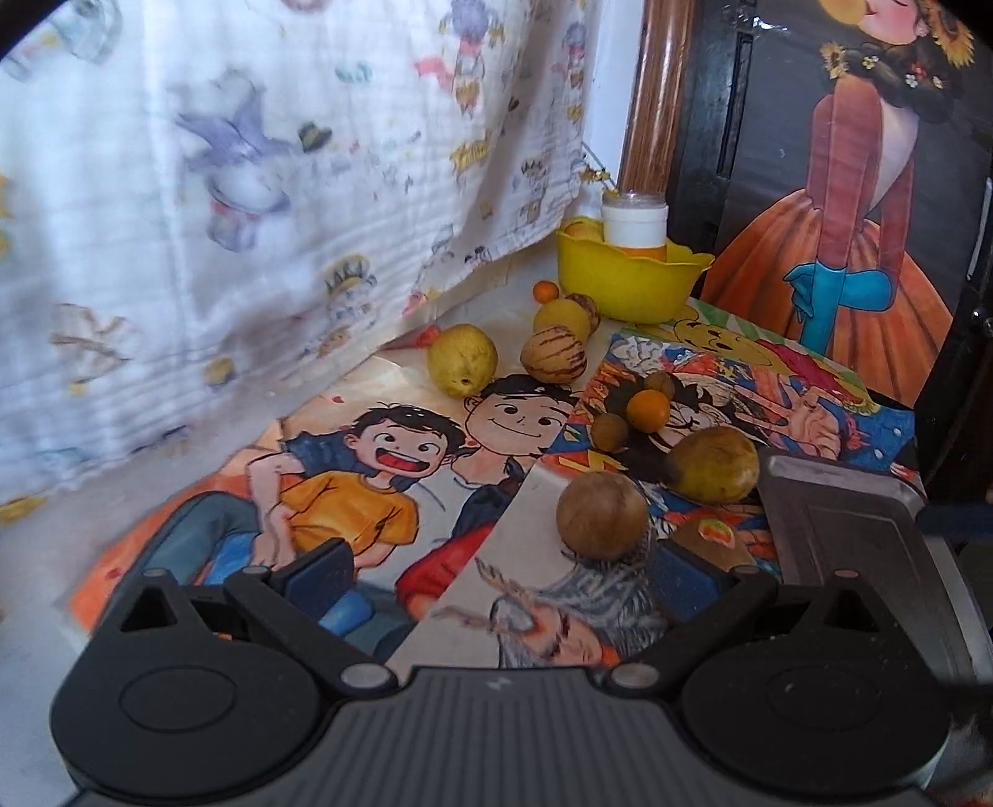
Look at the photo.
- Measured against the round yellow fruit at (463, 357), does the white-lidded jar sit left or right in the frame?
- right
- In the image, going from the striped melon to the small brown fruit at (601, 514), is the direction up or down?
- down
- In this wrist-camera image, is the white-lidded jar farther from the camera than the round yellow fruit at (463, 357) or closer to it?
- farther
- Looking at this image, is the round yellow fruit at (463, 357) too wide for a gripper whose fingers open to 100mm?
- no
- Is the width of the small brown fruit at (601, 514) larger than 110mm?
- no
